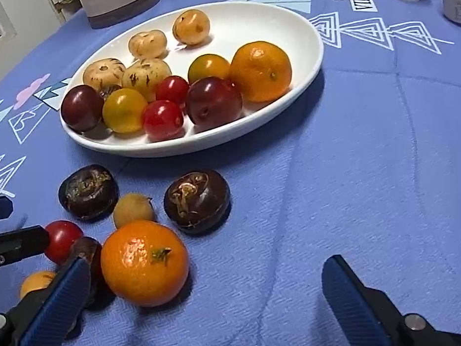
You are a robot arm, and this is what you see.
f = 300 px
Prompt: Pushing the mandarin at (144, 262) leftward: does that bring it nearer the image centre?
Response: No.

Prompt: Which side edge, left or right, would the mandarin at (144, 262) leave the frame through if it took the shortest horizontal path out?
Response: Left.

